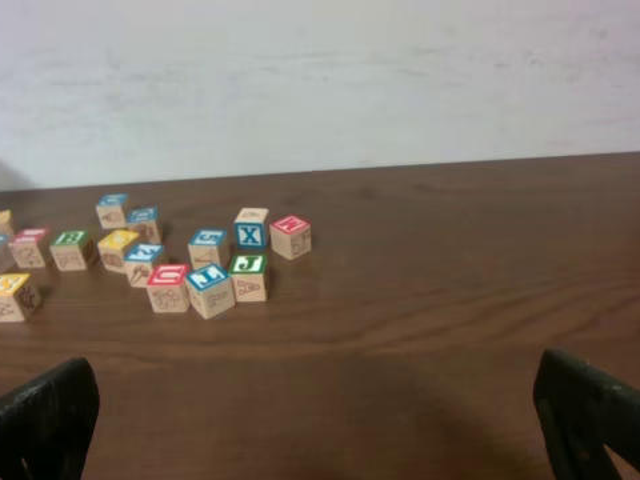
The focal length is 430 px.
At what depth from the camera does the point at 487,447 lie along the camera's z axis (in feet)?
0.835

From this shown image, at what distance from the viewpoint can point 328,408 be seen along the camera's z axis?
28.3 centimetres

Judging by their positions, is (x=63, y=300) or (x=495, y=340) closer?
(x=495, y=340)

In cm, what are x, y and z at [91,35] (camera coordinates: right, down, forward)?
(-27.7, -24.8, 51.1)

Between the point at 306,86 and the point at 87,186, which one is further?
the point at 87,186

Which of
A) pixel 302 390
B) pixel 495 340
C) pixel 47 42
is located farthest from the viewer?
pixel 47 42

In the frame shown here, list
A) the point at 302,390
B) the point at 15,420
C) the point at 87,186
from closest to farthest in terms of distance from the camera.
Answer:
the point at 15,420
the point at 302,390
the point at 87,186

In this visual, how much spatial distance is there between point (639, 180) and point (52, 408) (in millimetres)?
650

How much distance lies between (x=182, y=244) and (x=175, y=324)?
12.9cm

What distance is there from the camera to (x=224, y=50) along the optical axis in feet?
1.736

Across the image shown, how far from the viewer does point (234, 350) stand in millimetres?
331

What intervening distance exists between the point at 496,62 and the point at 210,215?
1.353 feet

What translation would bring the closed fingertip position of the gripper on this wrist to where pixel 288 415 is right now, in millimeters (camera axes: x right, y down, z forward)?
(-18, 79, 185)

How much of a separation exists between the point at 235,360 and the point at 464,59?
46.6cm

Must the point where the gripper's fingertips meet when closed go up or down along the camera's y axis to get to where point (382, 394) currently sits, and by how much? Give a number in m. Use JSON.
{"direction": "down", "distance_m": 0.069}

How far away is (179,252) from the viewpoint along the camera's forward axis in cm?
45.2

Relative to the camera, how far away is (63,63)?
52.5cm

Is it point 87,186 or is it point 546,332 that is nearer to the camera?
point 546,332

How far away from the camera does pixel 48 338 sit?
0.351 meters

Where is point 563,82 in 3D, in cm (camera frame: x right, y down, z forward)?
(32.2, -20.9, 57.6)

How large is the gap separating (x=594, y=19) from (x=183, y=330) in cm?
60.0

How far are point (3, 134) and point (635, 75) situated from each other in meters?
0.848

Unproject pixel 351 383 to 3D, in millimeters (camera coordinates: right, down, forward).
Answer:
(21, 99, 300)

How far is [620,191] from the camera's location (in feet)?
1.704

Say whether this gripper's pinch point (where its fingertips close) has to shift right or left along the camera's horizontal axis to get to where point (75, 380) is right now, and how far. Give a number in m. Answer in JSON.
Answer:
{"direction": "left", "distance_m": 0.046}

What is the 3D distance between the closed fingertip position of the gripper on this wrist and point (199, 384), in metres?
0.236

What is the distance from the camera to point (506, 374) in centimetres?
30.0
